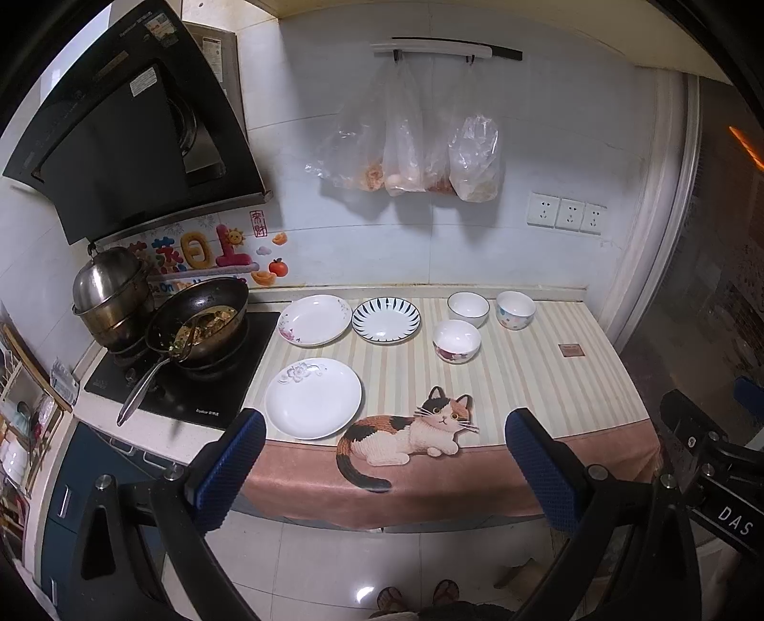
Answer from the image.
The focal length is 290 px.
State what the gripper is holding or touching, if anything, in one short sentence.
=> The gripper is not holding or touching anything.
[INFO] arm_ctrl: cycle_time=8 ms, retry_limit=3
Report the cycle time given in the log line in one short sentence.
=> The cycle time is 8 ms.
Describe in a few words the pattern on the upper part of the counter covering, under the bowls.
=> Cream and beige stripes
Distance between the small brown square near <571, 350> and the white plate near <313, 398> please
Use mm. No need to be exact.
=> 676 mm.
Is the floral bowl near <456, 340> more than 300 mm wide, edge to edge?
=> Nope.
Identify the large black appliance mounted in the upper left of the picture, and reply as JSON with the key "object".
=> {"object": "range hood"}
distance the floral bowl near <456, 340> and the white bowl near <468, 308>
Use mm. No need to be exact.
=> 107 mm.
